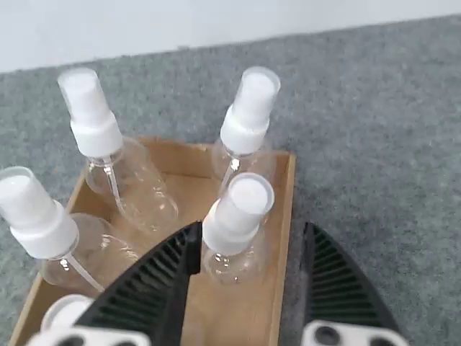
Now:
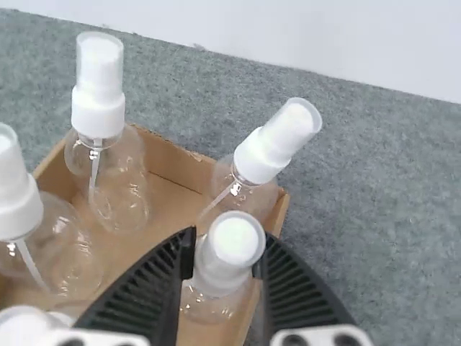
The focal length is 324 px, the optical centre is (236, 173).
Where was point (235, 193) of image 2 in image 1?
[236, 168]
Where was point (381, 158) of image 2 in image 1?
[385, 93]
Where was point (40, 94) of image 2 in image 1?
[60, 135]
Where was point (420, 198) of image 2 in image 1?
[435, 120]
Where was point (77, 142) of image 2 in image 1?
[91, 165]
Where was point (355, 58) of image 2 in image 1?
[333, 5]
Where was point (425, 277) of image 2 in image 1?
[458, 194]
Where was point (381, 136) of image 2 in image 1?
[380, 73]
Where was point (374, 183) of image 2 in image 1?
[384, 120]
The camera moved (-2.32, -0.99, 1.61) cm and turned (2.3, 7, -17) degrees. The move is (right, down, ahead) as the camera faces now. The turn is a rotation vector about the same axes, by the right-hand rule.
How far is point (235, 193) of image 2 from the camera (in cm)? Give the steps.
In image 1: (236, 168)
Lens distortion: small
With the camera's turn undone = (236, 168) rotated by (-2.3, -7, 17) degrees = (196, 175)
Shift in x = 196 - 235 = -39 px
Pixels from centre = 196 - 236 = -40 px
Depth = (focal length * move right - pixels from centre * move ahead) / shift = (324 * (-2.32) - (-40) * 1.61) / (-39) = (-751.68 - (-64.4)) / (-39) = -687.28 / (-39) = 17.6 cm
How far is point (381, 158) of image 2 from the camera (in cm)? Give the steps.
In image 1: (385, 93)
Lens distortion: small
With the camera's turn undone = (385, 93) rotated by (-2.3, -7, 17) degrees = (353, 149)
Shift in x = 353 - 381 = -28 px
Pixels from centre = 353 - 236 = 117 px
Depth = (focal length * move right - pixels from centre * move ahead) / shift = (324 * (-2.32) - 117 * 1.61) / (-28) = (-751.68 - 188.37) / (-28) = -940.05 / (-28) = 33.6 cm
